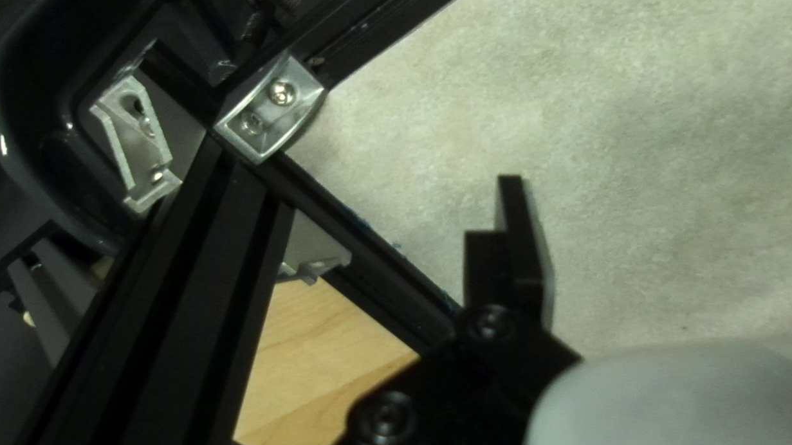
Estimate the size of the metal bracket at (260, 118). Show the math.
Actual span ≈ 3.5 cm
Opposite edges: (234, 148), (306, 68)
Span in pixels = √((306 − 234)² + (148 − 68)²) = 108 px
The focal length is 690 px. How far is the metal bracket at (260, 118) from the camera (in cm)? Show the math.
Depth = focal length × actual span / span in pixels = 690 × 3.5 / 108 = 22.4 cm
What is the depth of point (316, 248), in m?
0.236
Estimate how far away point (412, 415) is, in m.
0.096
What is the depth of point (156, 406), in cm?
15.5
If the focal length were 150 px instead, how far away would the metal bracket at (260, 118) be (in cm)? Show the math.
Depth = focal length × actual span / span in pixels = 150 × 3.5 / 108 = 4.9 cm
